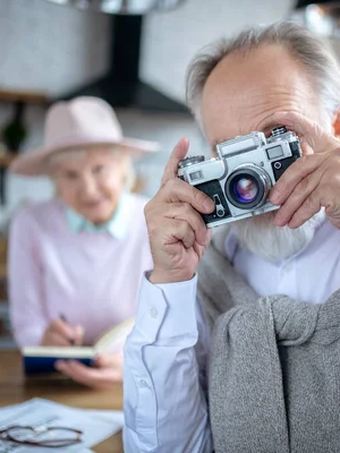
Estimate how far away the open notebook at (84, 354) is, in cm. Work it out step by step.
Opposite edges: (21, 354), (133, 324)
Actual span ≈ 27.4 cm
Span in pixels = √((133 - 21)² + (354 - 324)²) = 116 px
Focal length ≈ 590 px
Depth = focal length · actual span / span in pixels = 590 · 27.4 / 116 = 139.4 cm
